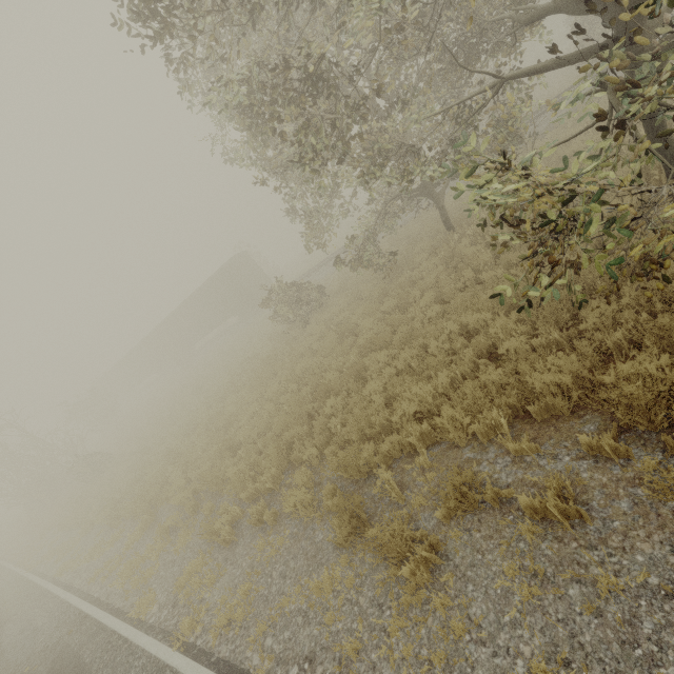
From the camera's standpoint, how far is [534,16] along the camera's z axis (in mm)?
6156

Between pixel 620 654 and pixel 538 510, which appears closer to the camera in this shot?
pixel 620 654

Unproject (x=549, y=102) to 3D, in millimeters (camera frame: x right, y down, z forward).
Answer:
(3483, -3846, 5531)

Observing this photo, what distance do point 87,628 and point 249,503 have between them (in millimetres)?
4772

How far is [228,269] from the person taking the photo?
2800 cm

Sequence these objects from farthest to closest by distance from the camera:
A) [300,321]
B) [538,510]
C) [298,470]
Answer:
[300,321], [298,470], [538,510]

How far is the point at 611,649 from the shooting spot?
2711 mm

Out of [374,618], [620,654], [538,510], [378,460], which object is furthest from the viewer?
[378,460]

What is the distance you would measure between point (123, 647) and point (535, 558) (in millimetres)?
7769

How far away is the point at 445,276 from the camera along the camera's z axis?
1027cm

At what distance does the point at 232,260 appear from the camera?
2872 cm

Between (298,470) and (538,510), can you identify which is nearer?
(538,510)

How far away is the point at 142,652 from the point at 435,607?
5778 mm

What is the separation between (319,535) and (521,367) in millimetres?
4247

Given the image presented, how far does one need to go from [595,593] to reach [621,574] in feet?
0.94

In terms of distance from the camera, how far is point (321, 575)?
16.3 feet

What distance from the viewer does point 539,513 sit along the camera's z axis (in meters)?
3.73

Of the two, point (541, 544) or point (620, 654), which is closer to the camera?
point (620, 654)

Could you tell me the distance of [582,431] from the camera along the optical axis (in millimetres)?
4227

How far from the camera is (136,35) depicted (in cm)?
601

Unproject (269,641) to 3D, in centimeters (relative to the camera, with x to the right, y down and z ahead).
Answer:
(-95, 428, 473)
